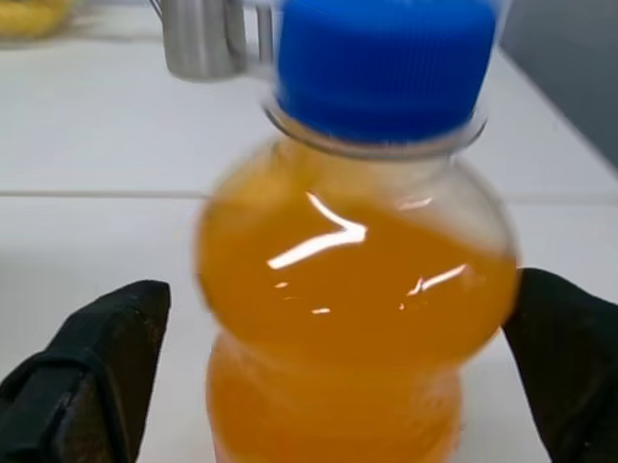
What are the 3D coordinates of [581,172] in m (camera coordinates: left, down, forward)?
(-0.197, -0.042, 0.362)

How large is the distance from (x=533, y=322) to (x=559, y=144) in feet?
1.169

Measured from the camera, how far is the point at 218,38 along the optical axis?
42.7cm

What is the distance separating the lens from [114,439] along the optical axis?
6.8 cm

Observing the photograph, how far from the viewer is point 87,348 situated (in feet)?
0.218

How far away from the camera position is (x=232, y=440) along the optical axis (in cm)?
11.1

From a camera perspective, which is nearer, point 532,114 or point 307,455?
point 307,455

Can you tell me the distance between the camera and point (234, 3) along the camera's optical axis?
1.378 feet

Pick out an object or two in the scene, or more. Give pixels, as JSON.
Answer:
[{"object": "blue cap", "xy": [383, 64]}]

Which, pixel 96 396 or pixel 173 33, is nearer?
pixel 96 396

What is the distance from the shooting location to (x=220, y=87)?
0.438 meters

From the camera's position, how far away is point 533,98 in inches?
18.31

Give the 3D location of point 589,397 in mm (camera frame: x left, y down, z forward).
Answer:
(-41, 24, 72)

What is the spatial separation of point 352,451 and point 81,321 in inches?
2.39

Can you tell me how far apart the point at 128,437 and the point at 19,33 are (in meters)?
0.526

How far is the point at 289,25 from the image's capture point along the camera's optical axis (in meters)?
0.077
